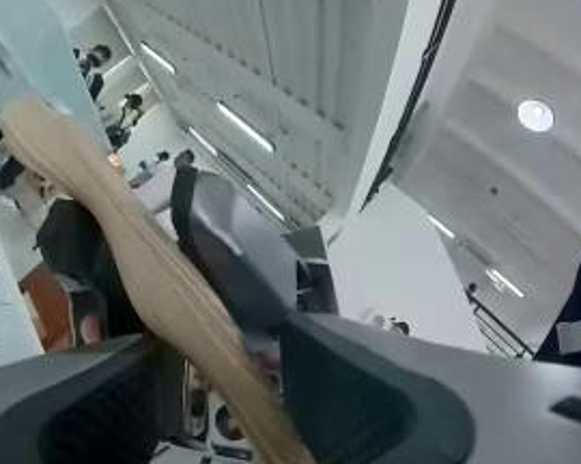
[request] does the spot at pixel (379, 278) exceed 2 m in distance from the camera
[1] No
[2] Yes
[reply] 2
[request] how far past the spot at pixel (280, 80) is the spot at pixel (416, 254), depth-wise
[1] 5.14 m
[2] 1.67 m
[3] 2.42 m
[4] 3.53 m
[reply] 3
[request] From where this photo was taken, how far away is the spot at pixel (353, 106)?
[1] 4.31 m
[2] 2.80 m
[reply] 2
